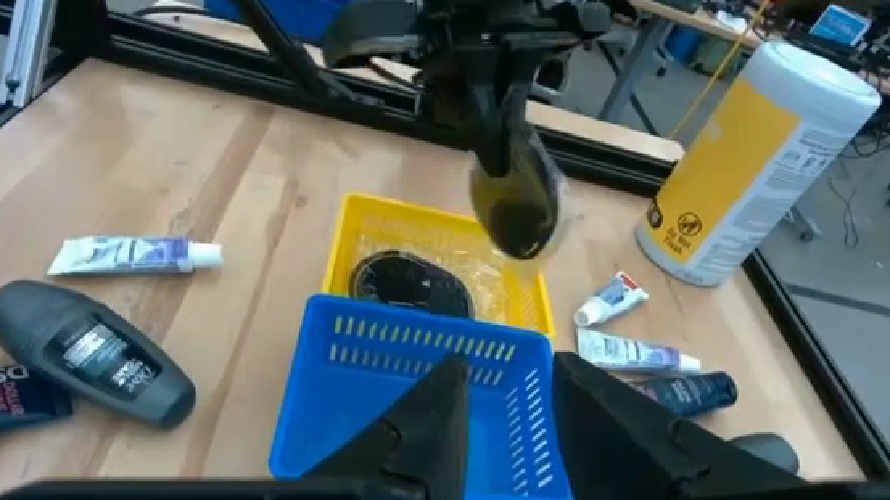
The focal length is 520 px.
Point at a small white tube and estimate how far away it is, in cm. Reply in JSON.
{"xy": [613, 352], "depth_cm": 41.5}
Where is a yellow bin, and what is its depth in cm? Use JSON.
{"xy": [382, 224], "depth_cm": 39.8}
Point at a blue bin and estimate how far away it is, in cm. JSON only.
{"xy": [370, 346], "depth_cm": 33.0}
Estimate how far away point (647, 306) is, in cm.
49.0
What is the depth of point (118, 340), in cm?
27.7
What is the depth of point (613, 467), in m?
0.074
